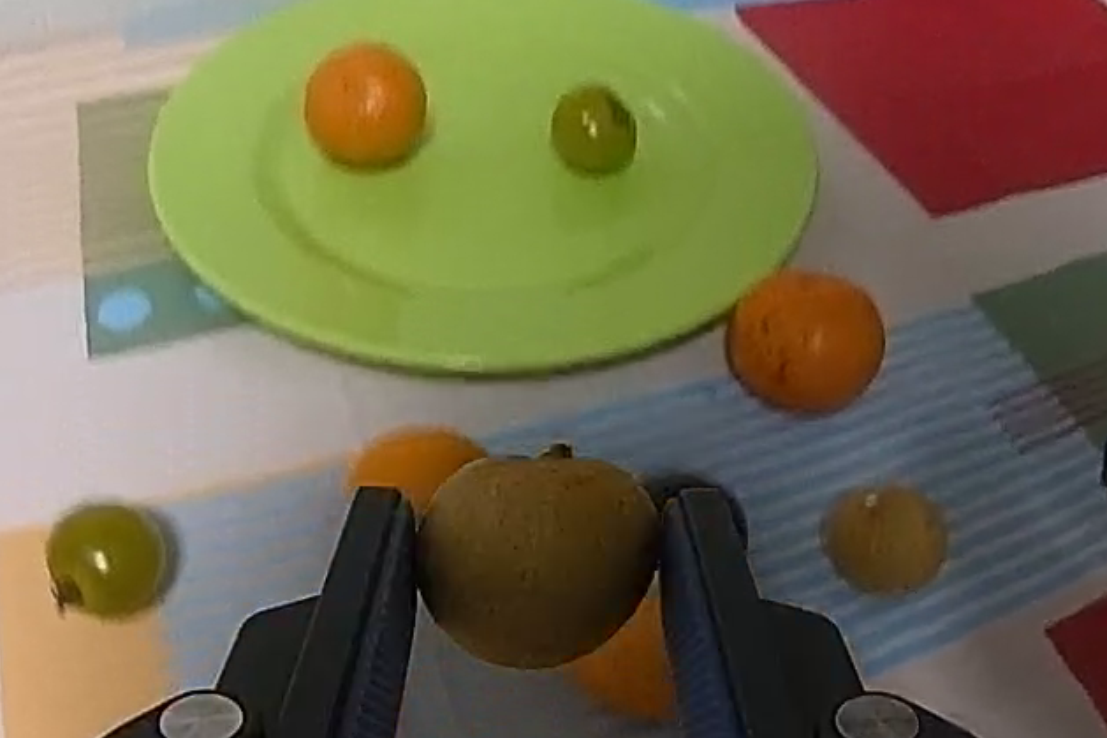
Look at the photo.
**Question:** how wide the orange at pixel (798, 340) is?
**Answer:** 0.042 m

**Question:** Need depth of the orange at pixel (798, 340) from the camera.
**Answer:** 0.271 m

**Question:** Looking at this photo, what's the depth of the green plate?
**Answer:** 0.327 m

